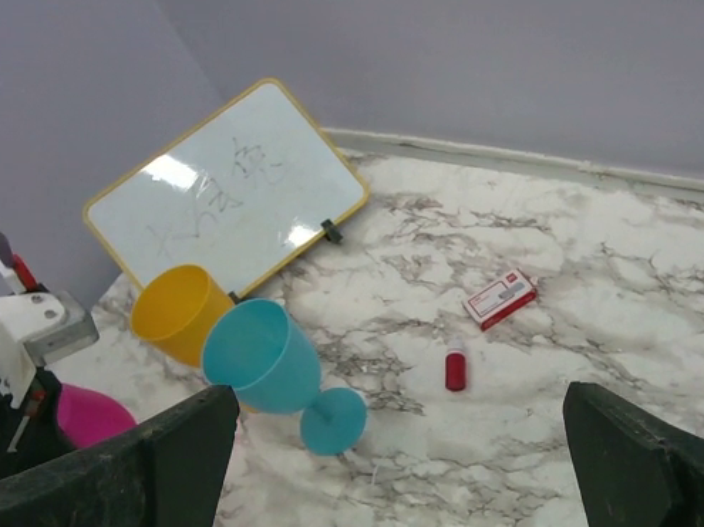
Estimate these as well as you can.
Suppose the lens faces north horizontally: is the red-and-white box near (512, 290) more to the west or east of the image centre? east
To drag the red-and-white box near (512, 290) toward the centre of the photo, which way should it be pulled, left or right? left
